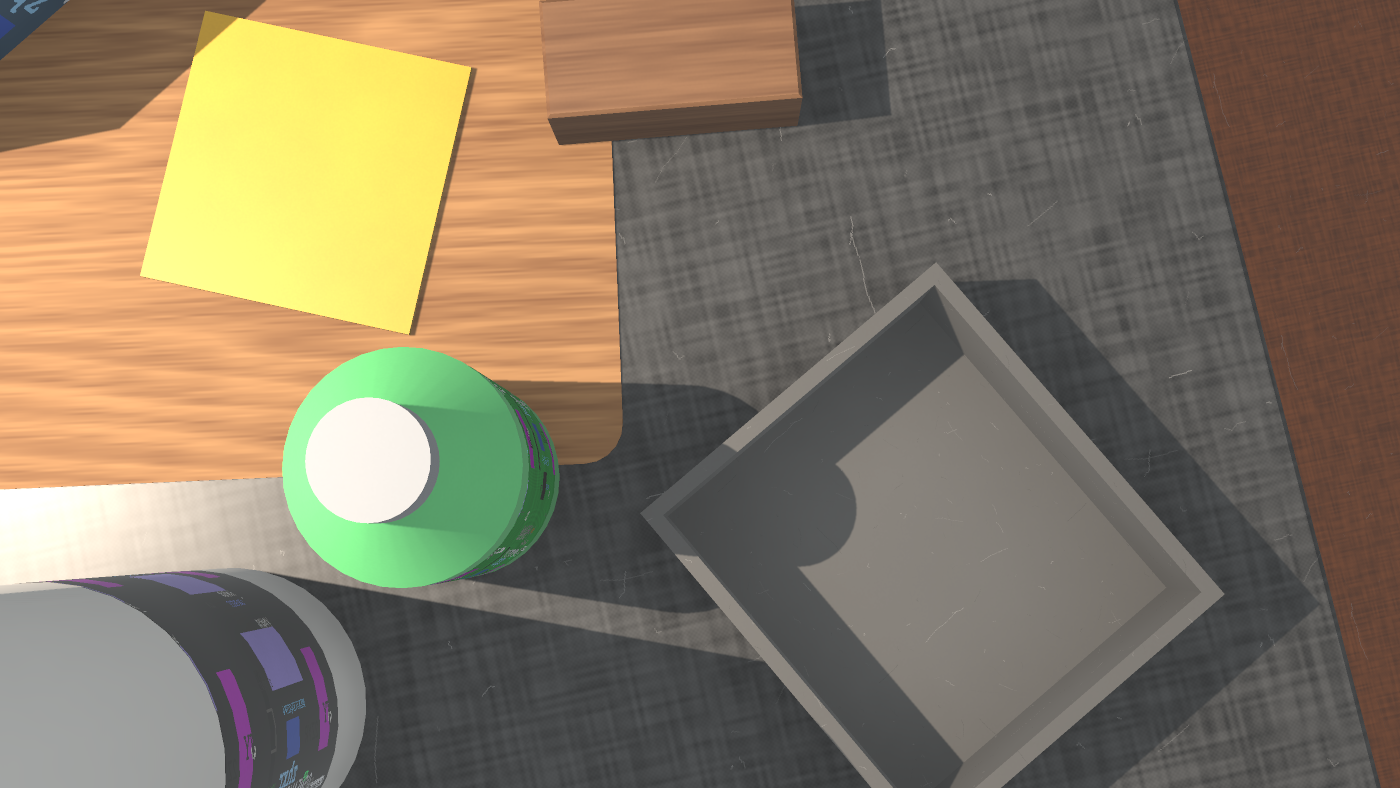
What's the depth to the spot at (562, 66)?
0.526 m

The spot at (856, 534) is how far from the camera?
0.550 m

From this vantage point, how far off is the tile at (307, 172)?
0.561 m

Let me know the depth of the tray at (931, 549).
0.549 m

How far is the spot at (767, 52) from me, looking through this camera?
0.525 m

